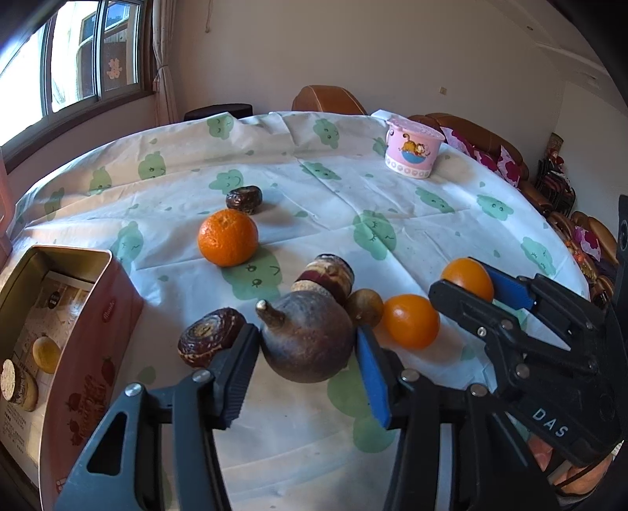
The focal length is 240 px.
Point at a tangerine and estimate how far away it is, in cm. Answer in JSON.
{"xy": [227, 235], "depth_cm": 16.1}
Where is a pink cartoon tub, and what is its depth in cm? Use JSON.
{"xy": [413, 142], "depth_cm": 31.0}
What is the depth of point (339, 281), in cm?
14.0
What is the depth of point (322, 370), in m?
0.101
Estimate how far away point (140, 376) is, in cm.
10.8
